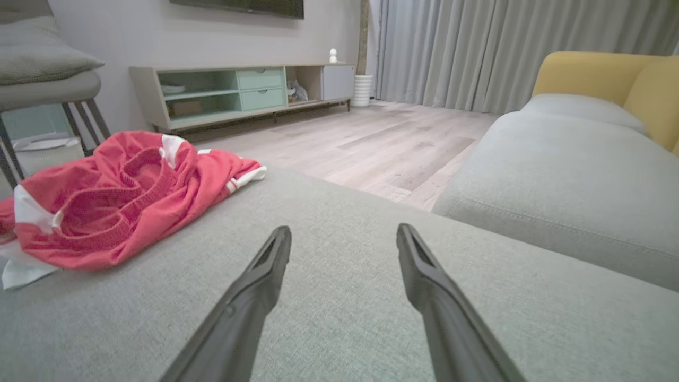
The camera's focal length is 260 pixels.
> Pick the farther one: point x=153, y=86 or point x=148, y=221.
point x=153, y=86
> Is point x=140, y=104 nearer the camera than point x=452, y=129 is?
yes
> How far is point x=274, y=114 from where the picture was taken?
8.3 ft
